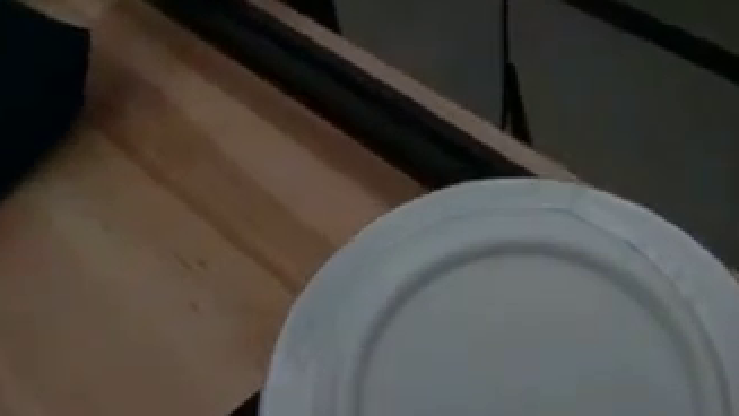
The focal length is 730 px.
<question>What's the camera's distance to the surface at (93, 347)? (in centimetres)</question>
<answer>27.0 cm</answer>
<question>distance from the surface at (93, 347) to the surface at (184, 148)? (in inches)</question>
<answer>3.7 in</answer>
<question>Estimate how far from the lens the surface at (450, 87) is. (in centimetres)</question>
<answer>150.2 cm</answer>
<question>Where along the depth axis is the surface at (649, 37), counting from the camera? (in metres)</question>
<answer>1.498 m</answer>
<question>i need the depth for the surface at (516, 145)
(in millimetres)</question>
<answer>278 mm</answer>
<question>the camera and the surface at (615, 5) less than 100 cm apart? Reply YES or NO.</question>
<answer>NO</answer>
